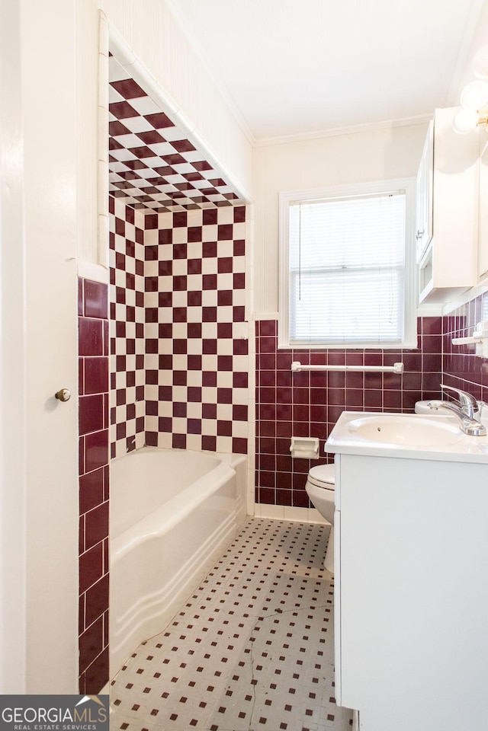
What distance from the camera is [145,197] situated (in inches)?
110

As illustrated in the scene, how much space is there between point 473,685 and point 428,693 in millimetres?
120

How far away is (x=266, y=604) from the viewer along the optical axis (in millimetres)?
1937

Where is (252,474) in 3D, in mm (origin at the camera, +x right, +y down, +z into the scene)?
(53, 722, 2971)

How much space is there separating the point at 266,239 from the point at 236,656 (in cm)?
232

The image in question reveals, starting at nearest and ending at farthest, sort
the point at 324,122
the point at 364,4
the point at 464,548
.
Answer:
1. the point at 464,548
2. the point at 364,4
3. the point at 324,122

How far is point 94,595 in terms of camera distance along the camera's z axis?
135cm

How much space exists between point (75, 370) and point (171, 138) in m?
1.34

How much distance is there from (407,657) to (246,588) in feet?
3.17

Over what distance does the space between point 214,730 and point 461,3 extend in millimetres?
2714

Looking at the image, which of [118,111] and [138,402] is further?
[138,402]

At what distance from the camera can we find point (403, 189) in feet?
8.77

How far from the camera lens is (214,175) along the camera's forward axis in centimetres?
247

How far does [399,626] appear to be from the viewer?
1.24m

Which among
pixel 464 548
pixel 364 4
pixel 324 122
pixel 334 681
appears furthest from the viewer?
pixel 324 122

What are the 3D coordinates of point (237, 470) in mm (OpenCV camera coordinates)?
(-40, 655, 2793)

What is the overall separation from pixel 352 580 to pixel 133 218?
2.55 m

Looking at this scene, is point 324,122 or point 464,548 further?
point 324,122

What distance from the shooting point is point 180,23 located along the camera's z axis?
1857 millimetres

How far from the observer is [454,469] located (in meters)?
1.20

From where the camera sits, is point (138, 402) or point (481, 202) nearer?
point (481, 202)

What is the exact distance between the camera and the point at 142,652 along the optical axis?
1.62 metres

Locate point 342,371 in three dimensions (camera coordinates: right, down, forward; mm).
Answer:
(616, 40, 2789)
